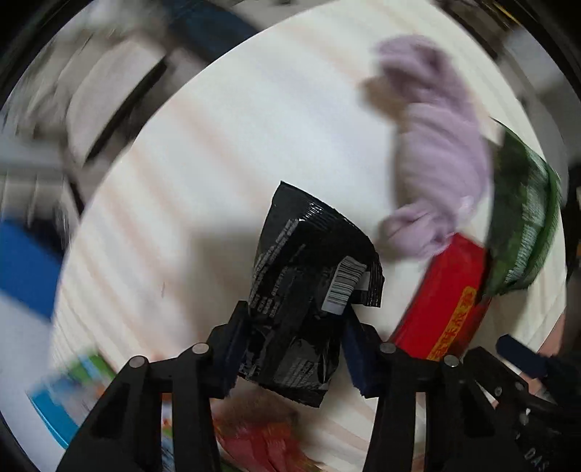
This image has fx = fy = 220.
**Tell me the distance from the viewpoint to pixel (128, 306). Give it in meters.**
0.127

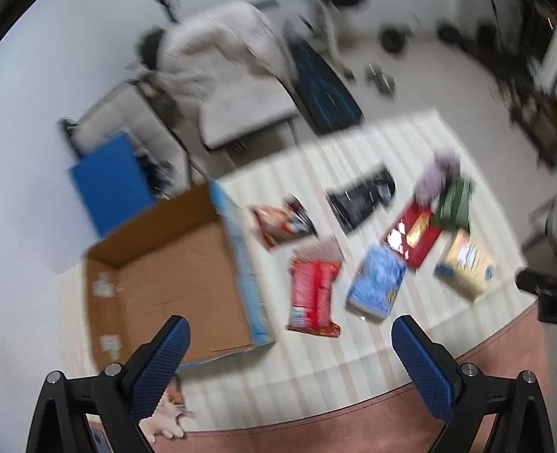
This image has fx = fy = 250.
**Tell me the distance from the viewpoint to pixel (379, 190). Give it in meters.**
0.394

